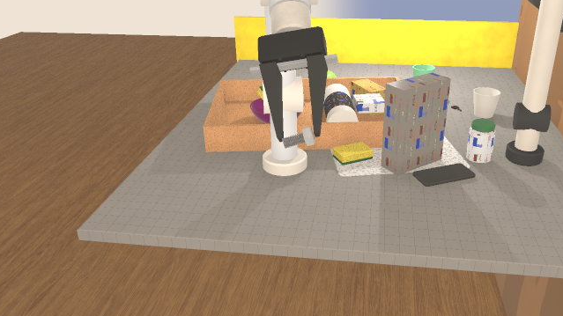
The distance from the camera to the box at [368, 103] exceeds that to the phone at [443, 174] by 24 centimeters.
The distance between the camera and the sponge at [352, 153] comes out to 129 centimeters.
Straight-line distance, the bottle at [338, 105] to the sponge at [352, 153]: 20 centimeters.
